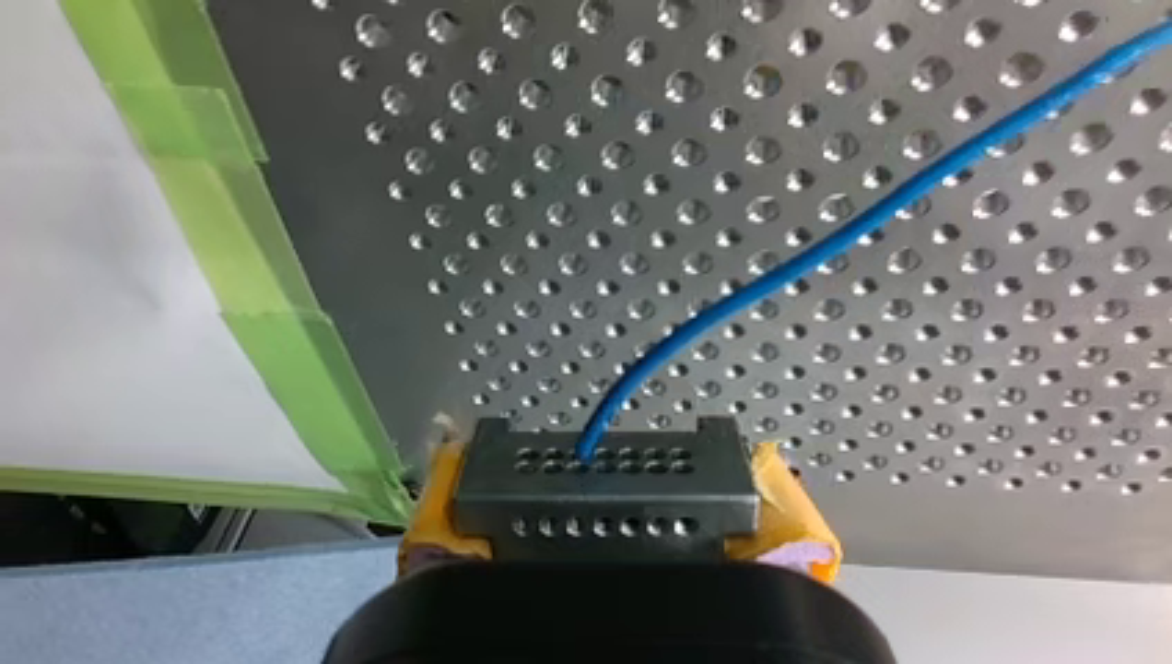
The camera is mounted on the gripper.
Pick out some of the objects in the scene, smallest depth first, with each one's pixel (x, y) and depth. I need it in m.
green tape: [161, 62]; 0.240 m
white paper sheet: [117, 355]; 0.356 m
green tape: [12, 480]; 0.467 m

